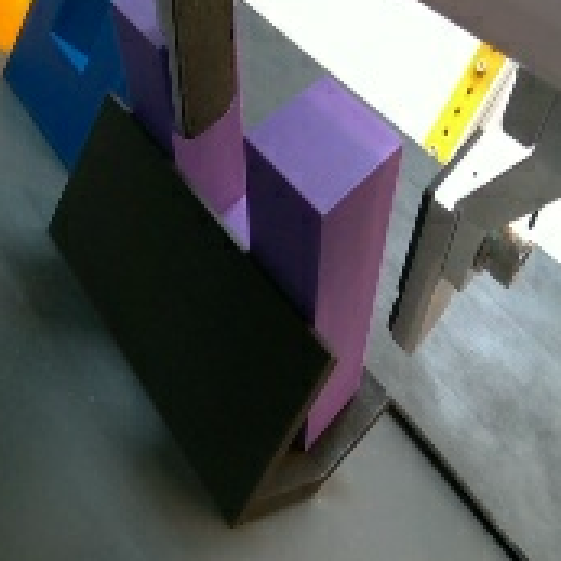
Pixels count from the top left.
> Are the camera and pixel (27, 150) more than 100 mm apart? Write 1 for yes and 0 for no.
1
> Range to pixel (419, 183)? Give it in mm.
It's about 480 mm away.
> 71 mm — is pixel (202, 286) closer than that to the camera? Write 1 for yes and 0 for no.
0
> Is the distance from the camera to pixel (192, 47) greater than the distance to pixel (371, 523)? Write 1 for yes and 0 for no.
0
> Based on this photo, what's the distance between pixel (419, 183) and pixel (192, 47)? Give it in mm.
~368 mm
